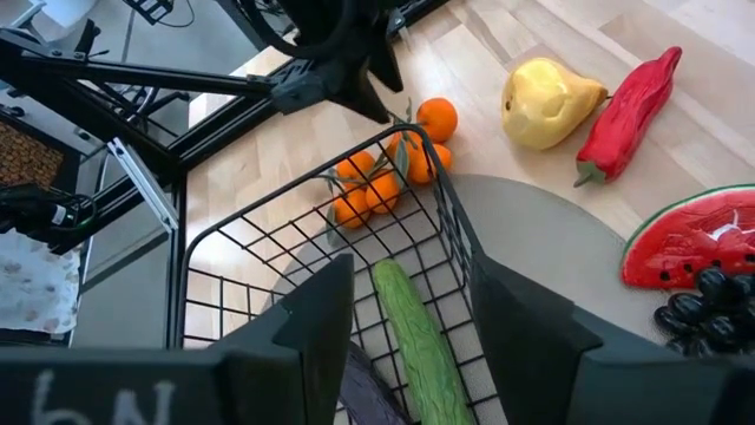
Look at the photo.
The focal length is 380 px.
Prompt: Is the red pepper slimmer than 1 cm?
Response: No.

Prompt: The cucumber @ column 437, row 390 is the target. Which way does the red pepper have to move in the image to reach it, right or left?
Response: Left.

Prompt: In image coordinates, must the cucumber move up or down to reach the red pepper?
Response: Up.

